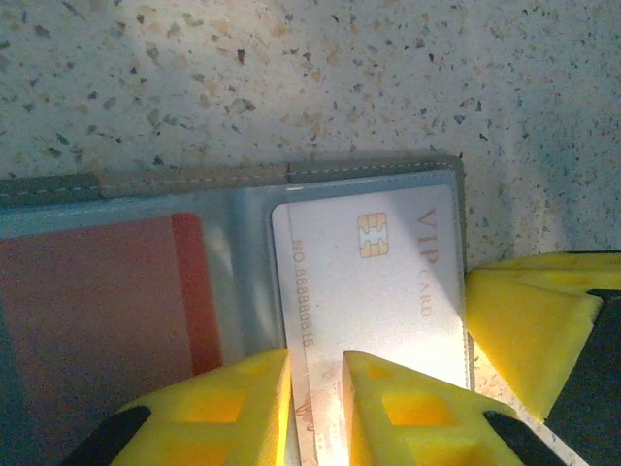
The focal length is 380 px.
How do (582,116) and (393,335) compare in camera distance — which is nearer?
(393,335)

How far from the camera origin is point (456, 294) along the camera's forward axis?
11.6 centimetres

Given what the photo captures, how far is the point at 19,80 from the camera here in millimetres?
74

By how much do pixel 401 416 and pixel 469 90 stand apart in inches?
4.00

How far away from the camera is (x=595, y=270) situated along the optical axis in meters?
0.101

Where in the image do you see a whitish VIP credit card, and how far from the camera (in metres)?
(388, 282), 0.106 metres

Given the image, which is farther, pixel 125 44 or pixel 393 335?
pixel 393 335

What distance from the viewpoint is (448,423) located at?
0.205ft

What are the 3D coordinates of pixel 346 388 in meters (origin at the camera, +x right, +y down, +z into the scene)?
(0.008, 0.035, 0.085)

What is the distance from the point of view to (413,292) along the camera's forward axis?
0.358 feet

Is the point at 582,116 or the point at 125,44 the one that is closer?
the point at 125,44

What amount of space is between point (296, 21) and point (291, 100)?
0.066ft

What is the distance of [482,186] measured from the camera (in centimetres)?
12.7

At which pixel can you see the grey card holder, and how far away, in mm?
[195,179], 89 mm

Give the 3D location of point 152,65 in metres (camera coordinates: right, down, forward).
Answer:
(-0.035, -0.037, 0.084)

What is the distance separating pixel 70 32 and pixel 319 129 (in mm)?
59

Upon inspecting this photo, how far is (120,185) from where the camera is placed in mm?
83

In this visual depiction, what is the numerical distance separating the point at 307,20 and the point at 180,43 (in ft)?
0.110

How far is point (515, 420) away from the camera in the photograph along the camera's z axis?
6.1cm
